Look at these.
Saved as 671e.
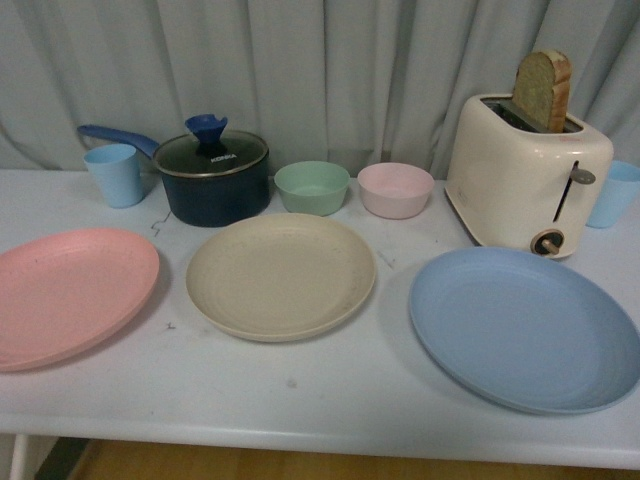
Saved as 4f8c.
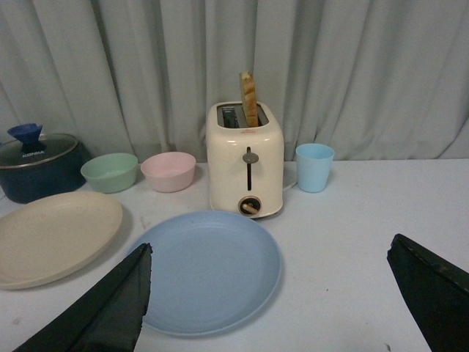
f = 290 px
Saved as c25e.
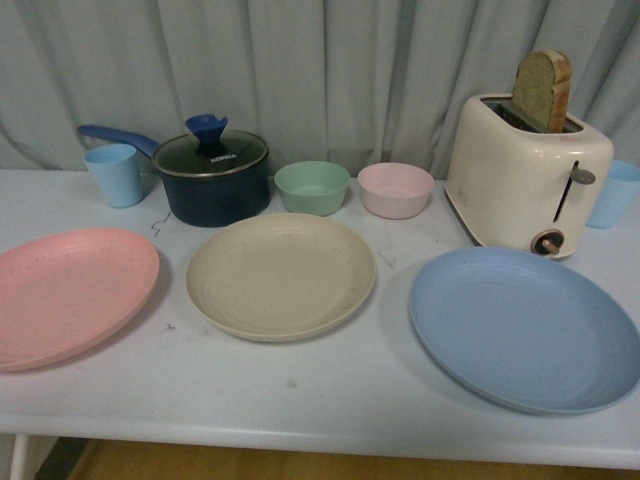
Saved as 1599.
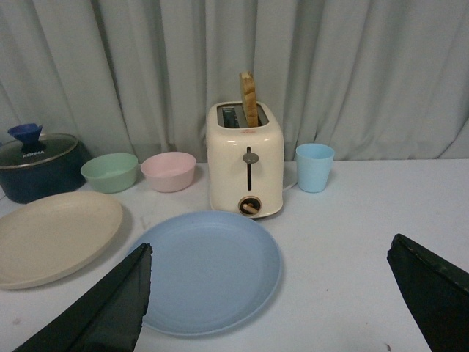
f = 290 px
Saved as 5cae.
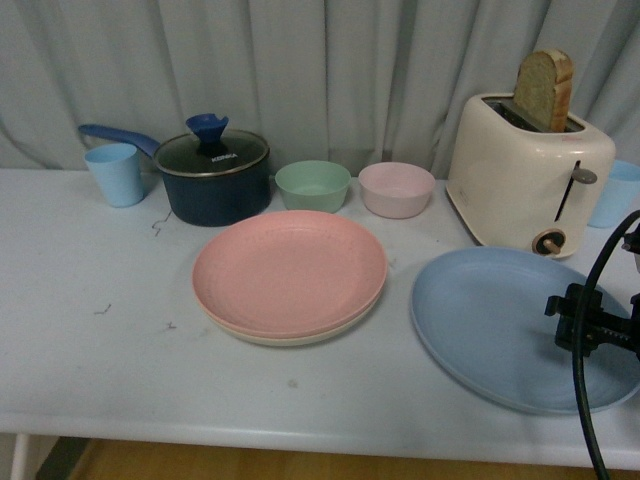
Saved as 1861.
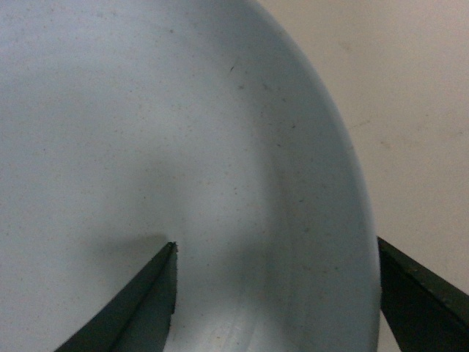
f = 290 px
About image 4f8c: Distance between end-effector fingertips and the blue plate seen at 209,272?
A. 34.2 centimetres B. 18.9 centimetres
A. 34.2 centimetres
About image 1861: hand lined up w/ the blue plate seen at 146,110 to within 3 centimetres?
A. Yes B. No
B. No
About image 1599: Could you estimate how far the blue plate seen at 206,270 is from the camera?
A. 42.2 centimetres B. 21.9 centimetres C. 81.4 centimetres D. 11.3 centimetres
A. 42.2 centimetres
